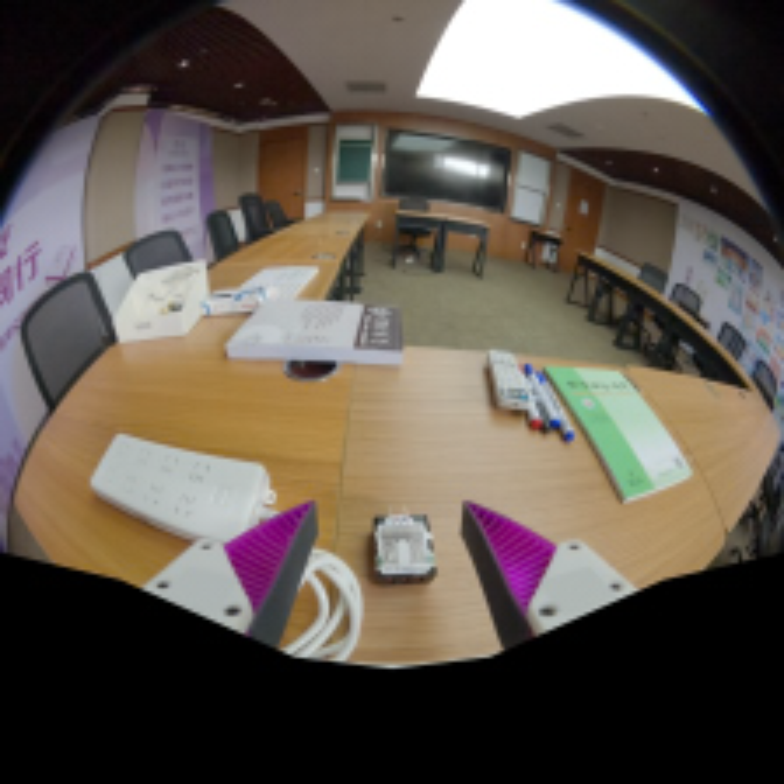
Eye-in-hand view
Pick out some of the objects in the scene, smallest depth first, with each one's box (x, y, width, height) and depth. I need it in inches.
white power strip: [525, 539, 112, 95], 2.7 in
white power strip: [91, 434, 185, 108], 8.6 in
green book: [546, 368, 147, 136], 12.8 in
small black white device: [486, 350, 46, 60], 15.7 in
thick white book: [224, 301, 178, 63], 18.6 in
black office chair: [206, 210, 36, 52], 58.5 in
black office chair: [238, 192, 35, 50], 81.1 in
black office chair: [266, 200, 32, 31], 105.2 in
black office chair: [396, 196, 38, 63], 158.1 in
large black television: [385, 130, 126, 84], 165.3 in
whiteboard: [511, 186, 35, 38], 179.0 in

